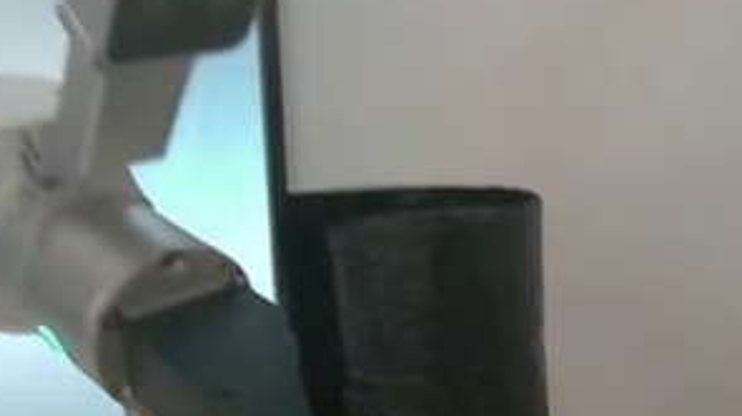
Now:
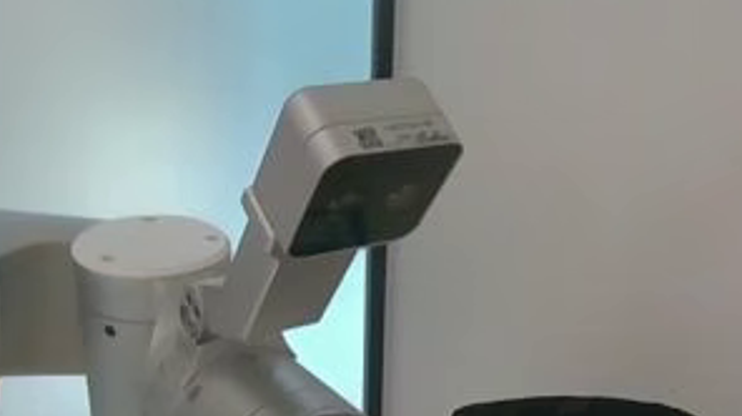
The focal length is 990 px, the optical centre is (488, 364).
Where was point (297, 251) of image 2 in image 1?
[117, 57]
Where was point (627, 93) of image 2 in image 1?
out of view
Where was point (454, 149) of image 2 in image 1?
out of view
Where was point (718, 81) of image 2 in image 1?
out of view
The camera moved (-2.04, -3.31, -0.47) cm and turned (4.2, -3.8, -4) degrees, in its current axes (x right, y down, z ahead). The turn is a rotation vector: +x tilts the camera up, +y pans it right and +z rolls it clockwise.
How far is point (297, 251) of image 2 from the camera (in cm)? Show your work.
Match in image 1: (117, 57)
Lens distortion: small
Corrected for the turn = (117, 57) rotated by (-4.2, 3.8, 4) degrees = (215, 119)
Parallax in y = 119 - 251 = -132 px
Pixels from centre = 119 - 364 = -245 px
Depth = (focal length * move down - pixels from centre * move ahead) / parallax = (990 * (-3.31) - (-245) * (-0.47)) / (-132) = (-3276.9 - 115.15) / (-132) = -3392.05 / (-132) = 25.7 cm
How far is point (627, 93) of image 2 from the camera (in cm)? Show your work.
Match in image 1: out of view, so can't triangulate
Estimated depth ≈ 51.3 cm
